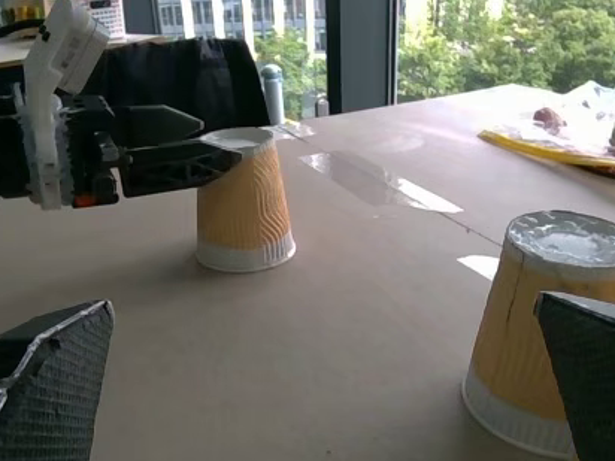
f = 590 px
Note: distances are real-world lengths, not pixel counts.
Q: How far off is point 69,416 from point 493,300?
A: about 21.7 cm
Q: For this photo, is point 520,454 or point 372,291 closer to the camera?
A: point 520,454
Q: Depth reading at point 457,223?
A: about 46.6 cm
